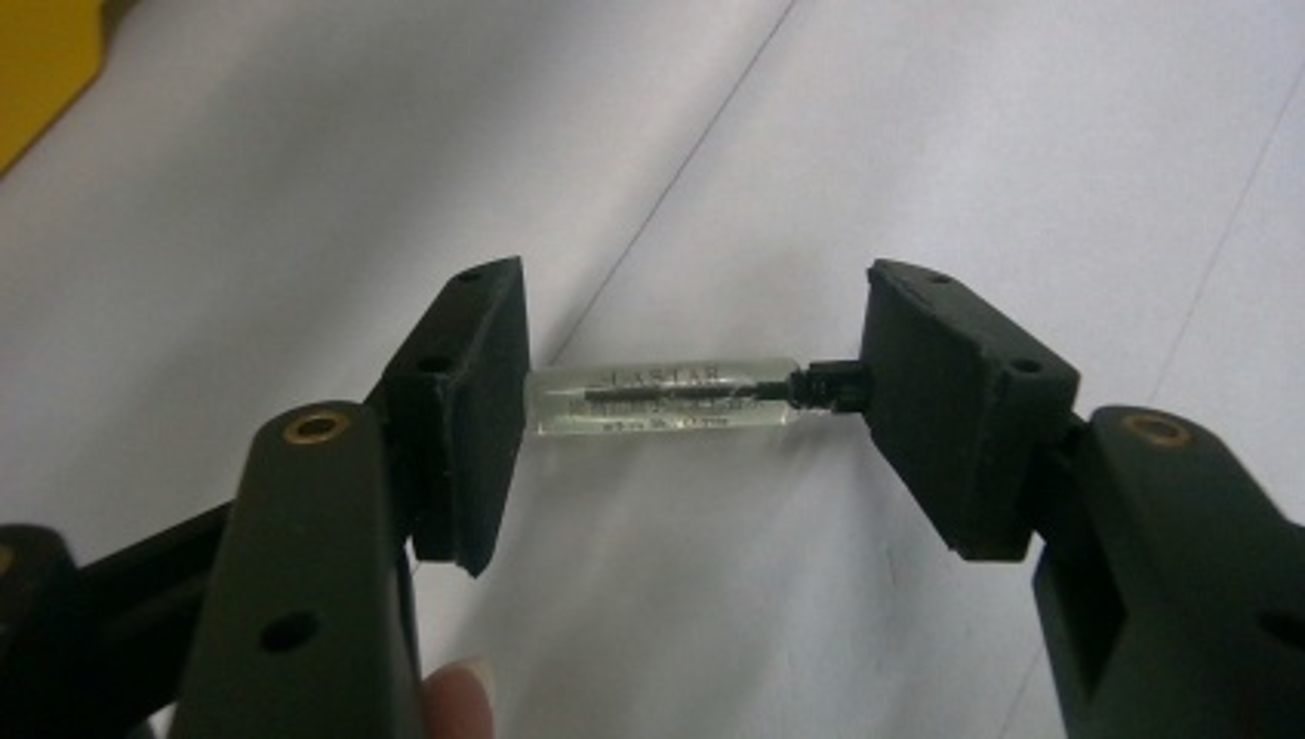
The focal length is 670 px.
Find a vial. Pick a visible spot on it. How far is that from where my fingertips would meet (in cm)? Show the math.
Where the fingertips would meet: at (682, 340), depth ≈ 10.8 cm
Vial: at (669, 395), depth ≈ 9.6 cm
Ahead = object depth − fingertip depth = 9.6 − 10.8 = -1.2 cm
Right of the fingertips ≈ -0.2 cm
Down from the fingertips ≈ 0.8 cm
Distance = √(ahead² + right² + down²) = √((-1.2)² + (-0.2)² + 0.8²) = 1.5 cm
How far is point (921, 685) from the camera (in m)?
0.107
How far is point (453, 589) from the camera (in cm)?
10.9
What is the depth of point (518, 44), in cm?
13.1
